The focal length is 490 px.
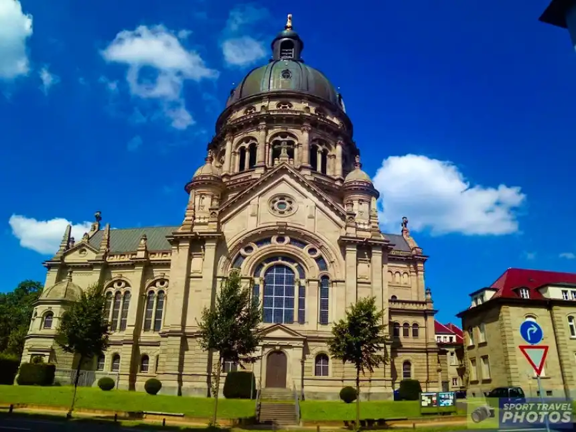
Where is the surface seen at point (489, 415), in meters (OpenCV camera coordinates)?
(9.74, 9.66, 23.59)

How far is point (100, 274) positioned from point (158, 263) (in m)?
6.77

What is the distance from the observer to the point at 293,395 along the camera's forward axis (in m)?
36.9

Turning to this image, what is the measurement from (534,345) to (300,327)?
29468mm

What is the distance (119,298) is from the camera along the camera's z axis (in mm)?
52594

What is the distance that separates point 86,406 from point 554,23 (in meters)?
30.6

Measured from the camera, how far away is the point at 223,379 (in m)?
39.0

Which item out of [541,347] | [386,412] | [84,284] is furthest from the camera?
[84,284]

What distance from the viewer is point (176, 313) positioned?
40219 mm

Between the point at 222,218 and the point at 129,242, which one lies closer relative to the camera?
the point at 222,218

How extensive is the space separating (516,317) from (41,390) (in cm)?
3859

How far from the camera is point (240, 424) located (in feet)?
83.6

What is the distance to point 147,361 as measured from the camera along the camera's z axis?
4878cm

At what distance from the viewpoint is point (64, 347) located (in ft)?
102

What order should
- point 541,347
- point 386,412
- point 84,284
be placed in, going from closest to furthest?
point 541,347 < point 386,412 < point 84,284

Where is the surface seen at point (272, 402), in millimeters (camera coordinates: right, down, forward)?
(-1028, 12702, 33250)

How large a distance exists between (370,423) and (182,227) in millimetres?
24907

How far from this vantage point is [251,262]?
42125mm

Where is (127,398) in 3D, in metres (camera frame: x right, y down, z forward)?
(-10.93, 12.42, 33.22)

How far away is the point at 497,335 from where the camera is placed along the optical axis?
4259 centimetres

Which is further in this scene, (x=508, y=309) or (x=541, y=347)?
(x=508, y=309)

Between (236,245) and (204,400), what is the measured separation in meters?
13.9

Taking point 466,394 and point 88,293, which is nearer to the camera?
point 88,293
